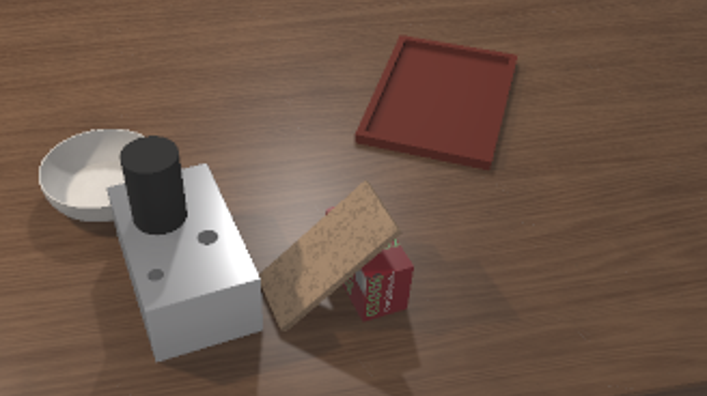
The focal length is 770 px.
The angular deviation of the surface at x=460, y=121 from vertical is 90°.
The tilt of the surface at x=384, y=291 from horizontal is 90°.
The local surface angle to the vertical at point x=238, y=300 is 0°.
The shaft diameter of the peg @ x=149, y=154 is 4.3 cm.
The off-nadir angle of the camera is 47°.
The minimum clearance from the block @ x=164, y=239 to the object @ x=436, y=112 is 16.9 cm.
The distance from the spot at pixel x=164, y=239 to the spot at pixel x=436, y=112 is 34.8 cm.
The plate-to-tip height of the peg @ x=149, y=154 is 6.3 cm.
